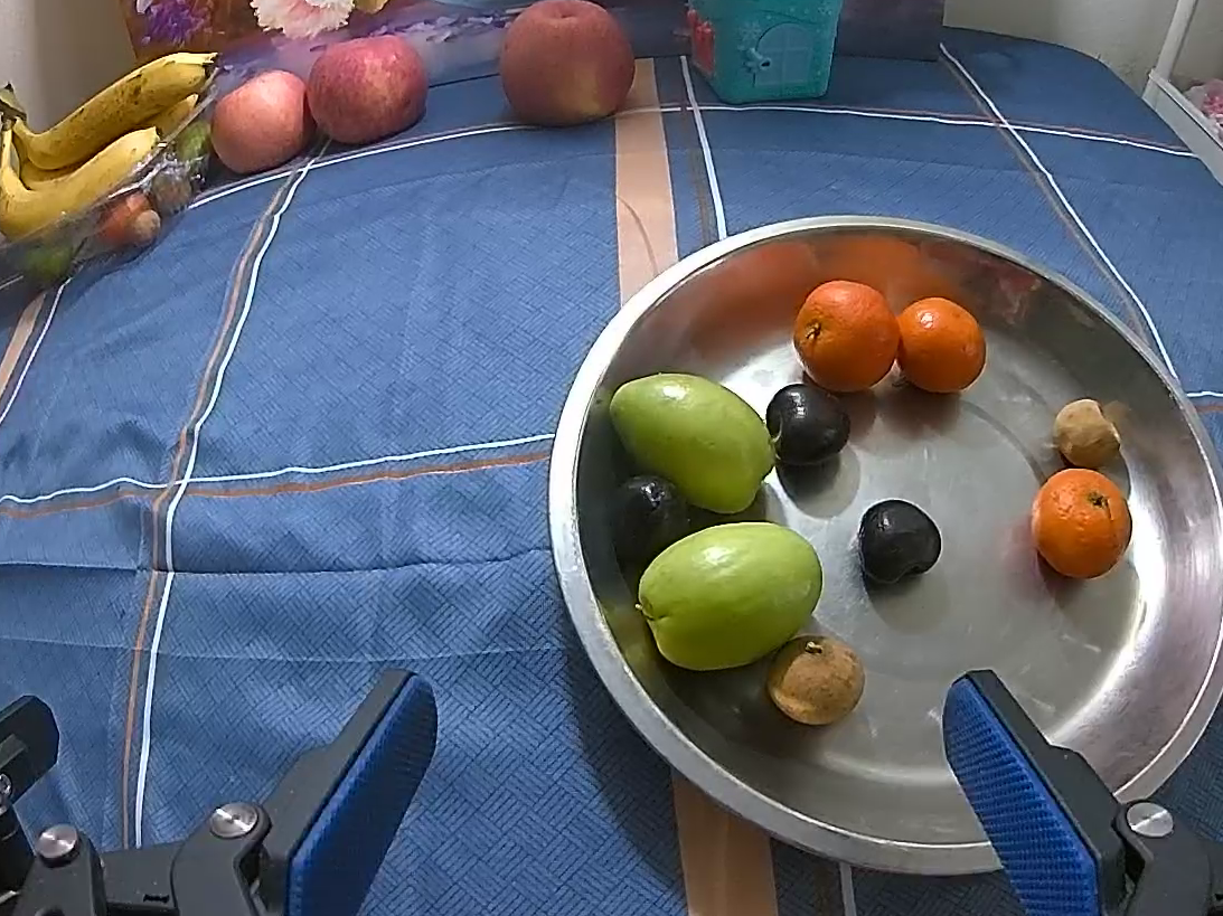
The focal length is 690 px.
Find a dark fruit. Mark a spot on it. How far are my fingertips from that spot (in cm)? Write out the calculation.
Where the fingertips would meet: at (690, 678), depth ≈ 12.9 cm
Dark fruit: at (646, 513), depth ≈ 19.5 cm
Ahead = object depth − fingertip depth = 19.5 − 12.9 = 6.6 cm
Right of the fingertips ≈ -1.2 cm
Down from the fingertips ≈ -3.0 cm
Total distance = √(ahead² + right² + down²) = √(6.6² + (-1.2)² + (-3.0)²) = 7.3 cm
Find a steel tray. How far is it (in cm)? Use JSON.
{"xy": [1182, 682], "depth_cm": 16.8}
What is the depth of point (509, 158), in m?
0.327
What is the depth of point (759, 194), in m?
0.302
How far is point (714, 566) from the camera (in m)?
0.180
